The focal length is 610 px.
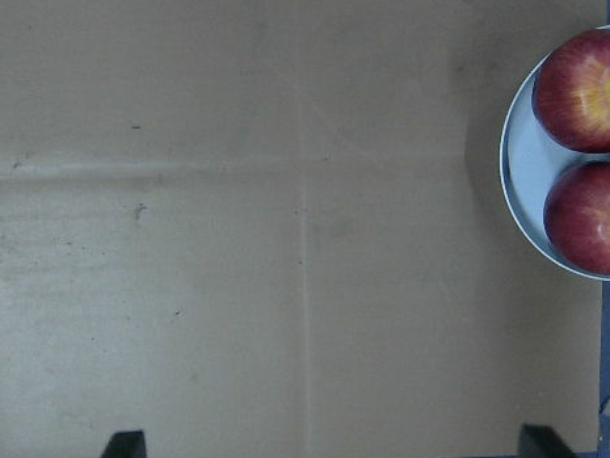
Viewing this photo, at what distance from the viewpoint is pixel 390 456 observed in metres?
0.467

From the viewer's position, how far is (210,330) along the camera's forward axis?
0.450 metres

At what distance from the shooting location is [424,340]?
459 mm

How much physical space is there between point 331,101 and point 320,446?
25.8 cm

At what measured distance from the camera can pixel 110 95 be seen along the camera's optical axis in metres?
0.428

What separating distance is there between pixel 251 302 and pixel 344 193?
10.5cm

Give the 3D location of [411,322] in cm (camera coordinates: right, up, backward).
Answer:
(7.9, -6.9, -45.7)

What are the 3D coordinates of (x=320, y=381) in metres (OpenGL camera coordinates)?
(0.012, -0.114, -0.458)

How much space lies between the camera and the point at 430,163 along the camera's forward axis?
1.458 ft

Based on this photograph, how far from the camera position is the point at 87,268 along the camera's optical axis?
44.0 cm

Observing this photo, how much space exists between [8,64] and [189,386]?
266 millimetres

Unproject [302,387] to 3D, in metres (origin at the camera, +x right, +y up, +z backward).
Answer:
(-0.002, -0.119, -0.458)

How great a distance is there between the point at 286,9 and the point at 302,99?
63mm

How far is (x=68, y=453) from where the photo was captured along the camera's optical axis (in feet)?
1.490

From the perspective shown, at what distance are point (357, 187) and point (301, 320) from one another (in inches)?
4.22

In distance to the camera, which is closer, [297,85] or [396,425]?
[297,85]

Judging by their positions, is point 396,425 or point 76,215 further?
point 396,425

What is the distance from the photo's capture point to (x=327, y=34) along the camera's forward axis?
0.431 meters

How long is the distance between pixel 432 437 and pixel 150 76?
339 millimetres

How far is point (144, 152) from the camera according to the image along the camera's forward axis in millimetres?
434
